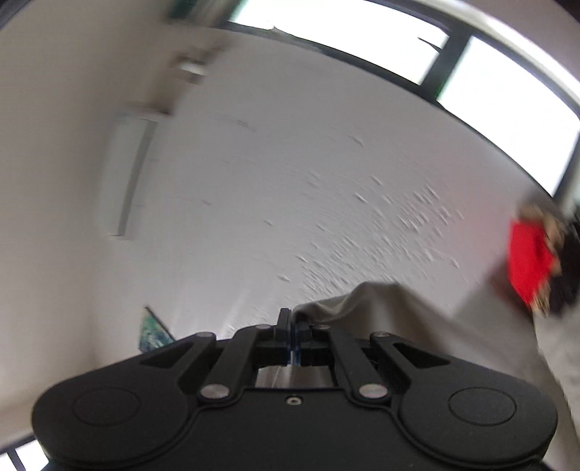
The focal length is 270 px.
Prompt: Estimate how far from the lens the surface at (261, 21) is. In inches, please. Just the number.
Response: 37

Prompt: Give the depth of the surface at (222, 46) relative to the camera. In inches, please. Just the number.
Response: 40

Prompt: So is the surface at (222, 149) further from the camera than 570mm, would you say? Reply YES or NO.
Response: YES

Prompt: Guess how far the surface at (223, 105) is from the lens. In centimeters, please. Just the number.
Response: 106

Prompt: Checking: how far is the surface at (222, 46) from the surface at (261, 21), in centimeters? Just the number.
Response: 23

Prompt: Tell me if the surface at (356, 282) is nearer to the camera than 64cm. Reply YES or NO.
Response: NO

